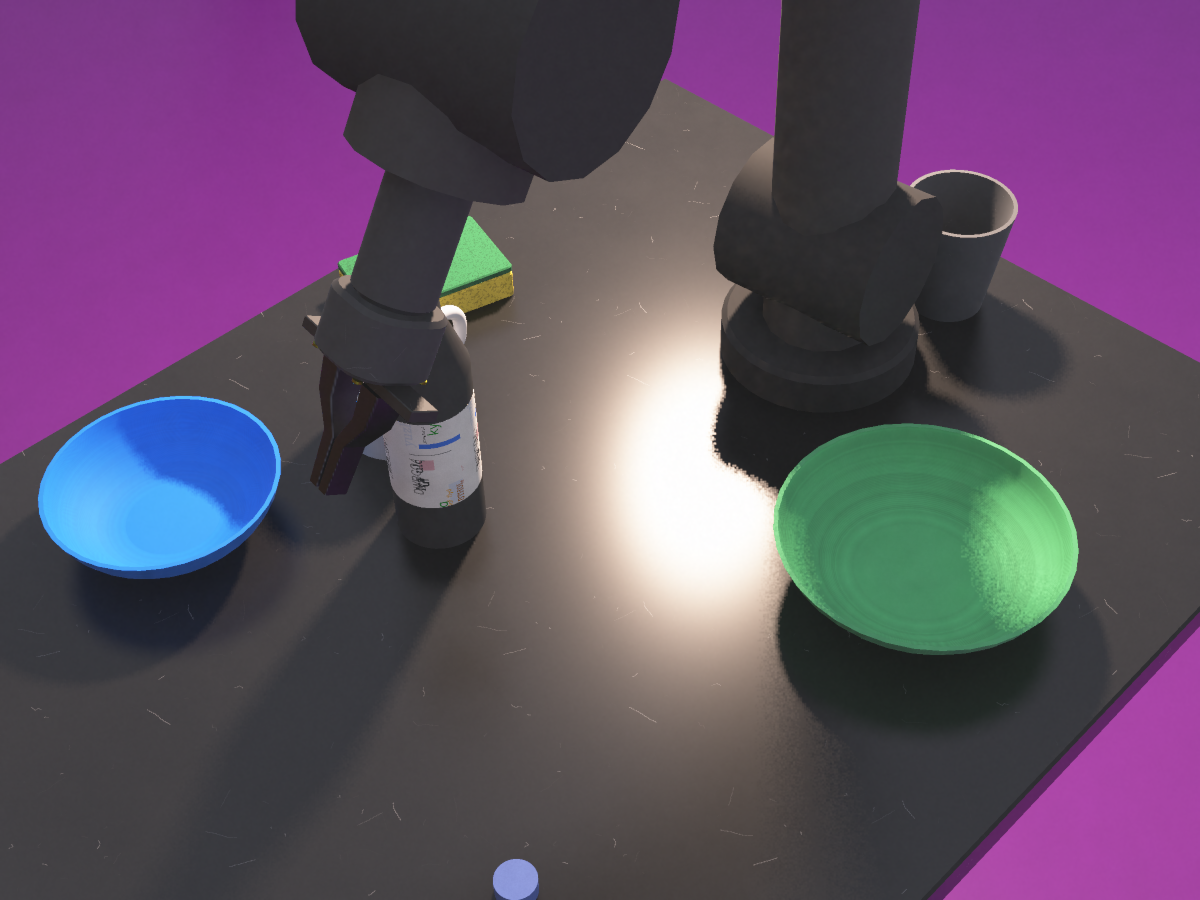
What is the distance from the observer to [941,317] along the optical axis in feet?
3.920

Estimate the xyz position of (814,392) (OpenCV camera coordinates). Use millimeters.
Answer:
(150, -40, 1114)

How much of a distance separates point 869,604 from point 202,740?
1.370 ft

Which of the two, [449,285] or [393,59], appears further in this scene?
[449,285]

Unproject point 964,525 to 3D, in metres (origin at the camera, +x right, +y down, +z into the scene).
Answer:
(0.240, 0.050, 1.050)

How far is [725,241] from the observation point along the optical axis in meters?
1.094

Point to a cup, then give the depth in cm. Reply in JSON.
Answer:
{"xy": [965, 255], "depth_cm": 114.0}

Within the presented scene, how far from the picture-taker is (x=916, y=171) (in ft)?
9.224

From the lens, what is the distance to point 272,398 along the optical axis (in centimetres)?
115.4

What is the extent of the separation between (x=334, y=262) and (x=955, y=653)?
1.895 m

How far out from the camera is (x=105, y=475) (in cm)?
108.2

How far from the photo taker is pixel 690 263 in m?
1.252

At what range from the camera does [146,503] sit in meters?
1.079

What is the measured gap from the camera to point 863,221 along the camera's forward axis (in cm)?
104.3

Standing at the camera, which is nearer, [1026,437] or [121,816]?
[121,816]

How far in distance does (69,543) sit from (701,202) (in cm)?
57.3

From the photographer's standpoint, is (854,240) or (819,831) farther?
(854,240)

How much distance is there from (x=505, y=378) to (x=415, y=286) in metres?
0.468
